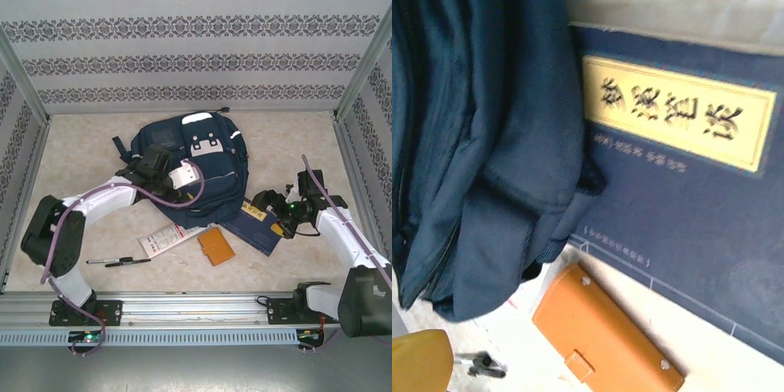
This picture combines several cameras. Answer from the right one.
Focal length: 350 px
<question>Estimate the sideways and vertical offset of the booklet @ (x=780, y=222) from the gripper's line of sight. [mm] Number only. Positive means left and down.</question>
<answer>(-64, -9)</answer>
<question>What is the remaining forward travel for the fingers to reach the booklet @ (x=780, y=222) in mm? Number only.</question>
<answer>56</answer>
